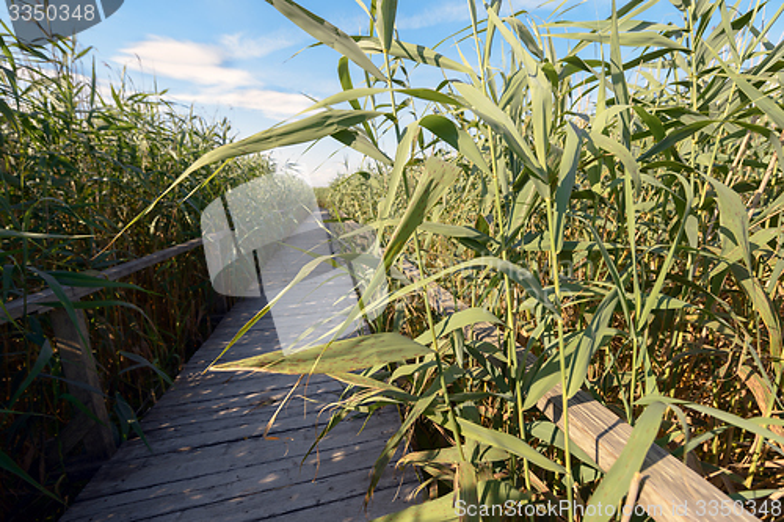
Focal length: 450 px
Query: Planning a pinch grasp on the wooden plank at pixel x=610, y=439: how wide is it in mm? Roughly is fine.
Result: 126 mm
